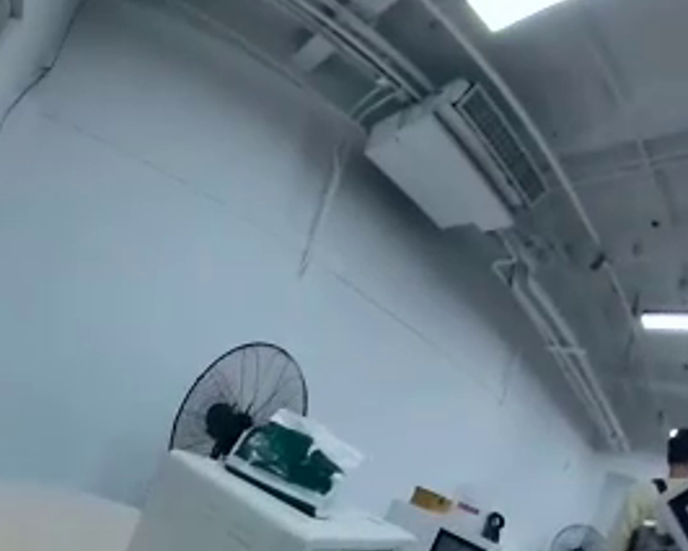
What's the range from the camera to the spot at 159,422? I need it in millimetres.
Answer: 1658mm
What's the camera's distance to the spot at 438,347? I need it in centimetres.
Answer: 315.0cm
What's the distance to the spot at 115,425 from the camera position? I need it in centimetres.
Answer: 150.9cm
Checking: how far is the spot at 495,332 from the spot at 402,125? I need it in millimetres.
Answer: 2082mm
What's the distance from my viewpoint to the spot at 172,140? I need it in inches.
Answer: 77.7in
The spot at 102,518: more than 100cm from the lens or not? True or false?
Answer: false
